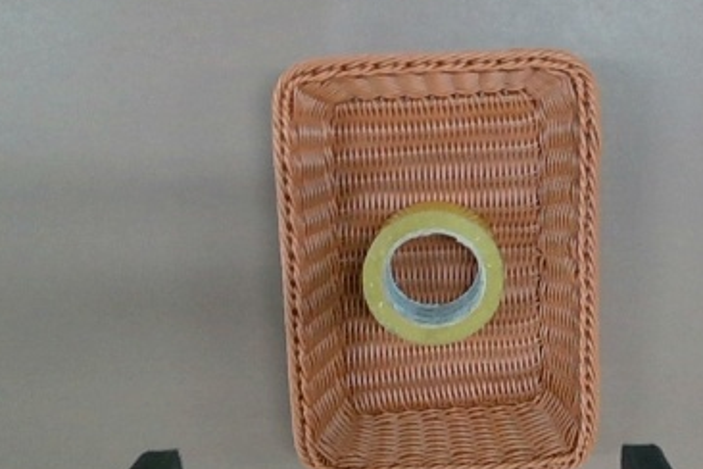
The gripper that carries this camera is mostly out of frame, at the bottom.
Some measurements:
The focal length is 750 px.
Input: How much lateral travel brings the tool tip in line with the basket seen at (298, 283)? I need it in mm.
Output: 105 mm to the left.
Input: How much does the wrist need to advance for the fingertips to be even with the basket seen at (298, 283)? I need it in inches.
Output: 16.3 in.
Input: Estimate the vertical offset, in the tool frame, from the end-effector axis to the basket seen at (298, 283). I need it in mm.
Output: 62 mm down.
